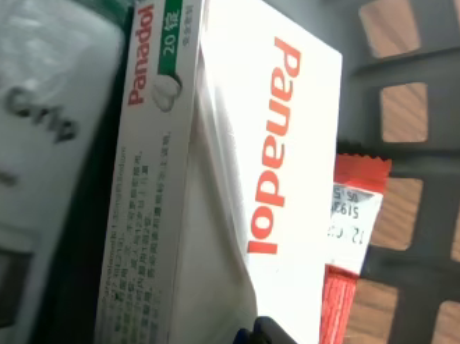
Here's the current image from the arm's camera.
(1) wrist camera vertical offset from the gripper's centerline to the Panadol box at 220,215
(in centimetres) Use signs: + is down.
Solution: -3.0
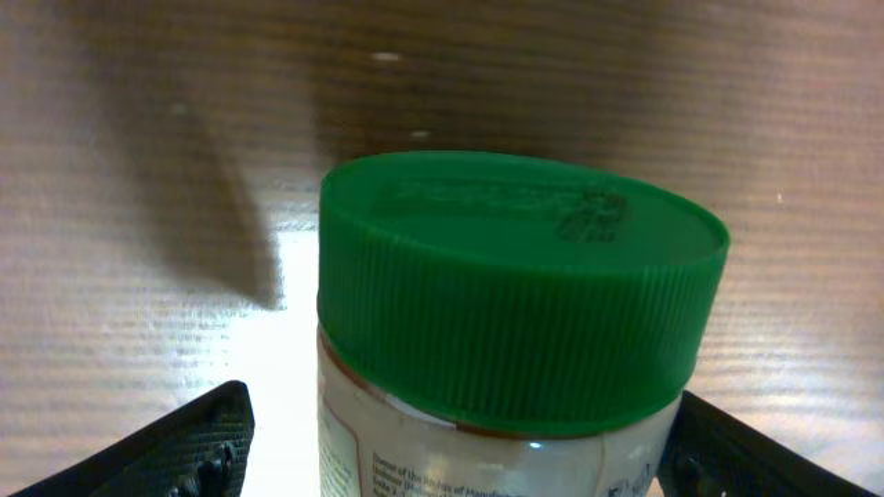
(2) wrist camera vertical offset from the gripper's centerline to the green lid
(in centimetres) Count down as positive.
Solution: -4.5
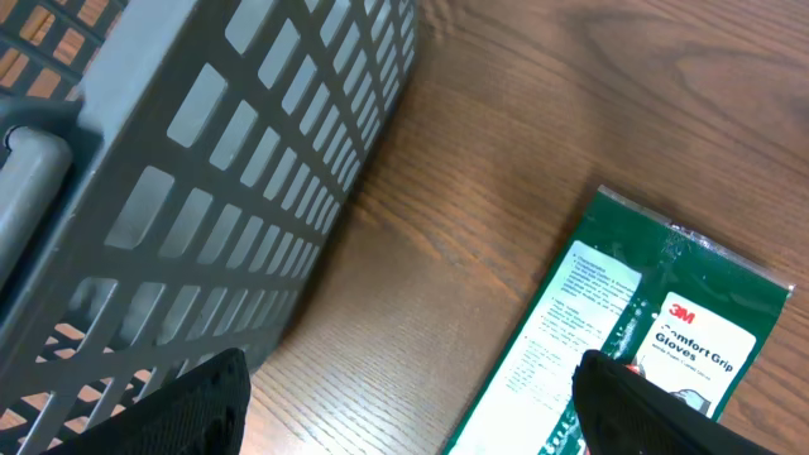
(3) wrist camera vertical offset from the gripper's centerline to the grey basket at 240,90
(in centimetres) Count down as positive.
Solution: -5.1
